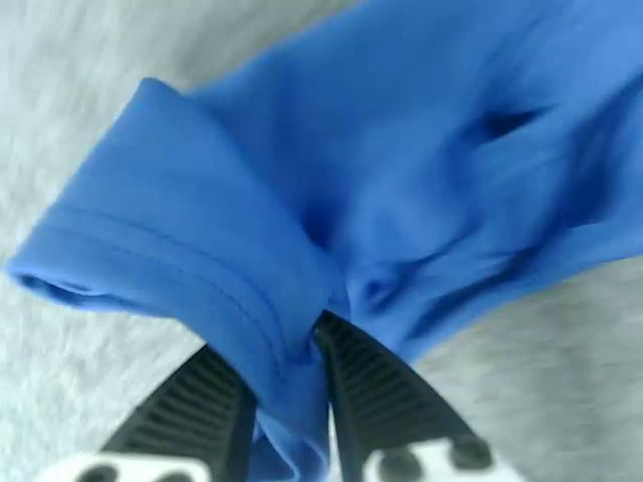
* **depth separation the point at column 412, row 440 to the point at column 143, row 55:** 4.1 inches.
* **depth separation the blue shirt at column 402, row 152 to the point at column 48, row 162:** 1.3 inches.
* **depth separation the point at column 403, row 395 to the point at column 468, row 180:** 3.2 inches.
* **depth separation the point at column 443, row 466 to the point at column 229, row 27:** 4.2 inches.
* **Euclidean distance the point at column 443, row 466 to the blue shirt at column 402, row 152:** 4.7 inches.
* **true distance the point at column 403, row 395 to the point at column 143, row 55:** 6.6 inches.
